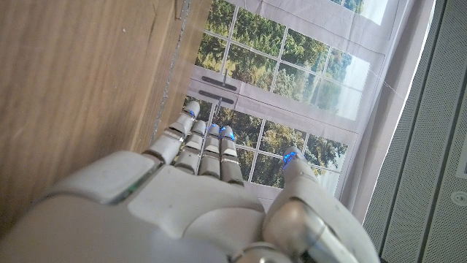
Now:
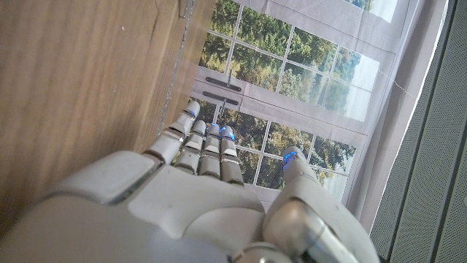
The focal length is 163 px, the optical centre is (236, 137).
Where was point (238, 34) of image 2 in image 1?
[234, 35]
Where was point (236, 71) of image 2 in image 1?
[232, 71]
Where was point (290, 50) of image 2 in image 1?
[284, 51]
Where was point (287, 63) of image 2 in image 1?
[281, 64]
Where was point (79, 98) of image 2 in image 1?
[86, 93]
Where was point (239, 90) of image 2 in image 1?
[235, 89]
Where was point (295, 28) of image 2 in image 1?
[289, 29]
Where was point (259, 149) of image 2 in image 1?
[254, 147]
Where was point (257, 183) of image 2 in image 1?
[252, 180]
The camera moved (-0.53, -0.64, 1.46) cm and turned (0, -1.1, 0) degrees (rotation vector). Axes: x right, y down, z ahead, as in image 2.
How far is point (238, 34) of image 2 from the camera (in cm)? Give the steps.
In image 1: (234, 35)
Lens distortion: small, but non-square pixels can throw off triangulation
Depth by eye ≈ 56.4 cm
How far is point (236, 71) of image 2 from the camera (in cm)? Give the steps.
In image 1: (232, 71)
Lens distortion: small, but non-square pixels can throw off triangulation
Depth by eye ≈ 57.1 cm
